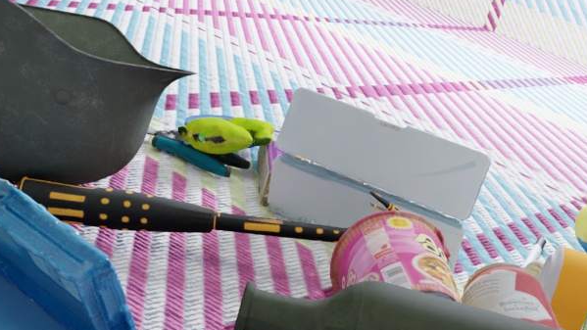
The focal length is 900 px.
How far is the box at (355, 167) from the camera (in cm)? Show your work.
Edge pixels: (260, 151), (464, 222)
True span: about 20.2 cm
Apparent span = sqrt((464 - 260)^2 + (222 - 151)^2) = 216 px
Distance from the camera = focal length * true span / apparent span = 900 * 20.2 / 216 = 84.2 cm
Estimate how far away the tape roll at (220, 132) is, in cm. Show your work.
Edge pixels: (178, 131), (252, 137)
True span: about 8.7 cm
Apparent span = sqrt((252 - 178)^2 + (137 - 131)^2) = 74 px
Distance from the camera = focal length * true span / apparent span = 900 * 8.7 / 74 = 105.8 cm
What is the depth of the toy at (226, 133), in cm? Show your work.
Edge pixels: (177, 132), (274, 132)
True span: about 10.3 cm
Apparent span = 274 - 177 = 97 px
Distance from the camera = focal length * true span / apparent span = 900 * 10.3 / 97 = 95.6 cm
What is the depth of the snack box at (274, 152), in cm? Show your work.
Edge pixels: (260, 201), (390, 204)
True span: about 14.1 cm
Apparent span = sqrt((390 - 260)^2 + (204 - 201)^2) = 130 px
Distance from the camera = focal length * true span / apparent span = 900 * 14.1 / 130 = 97.6 cm
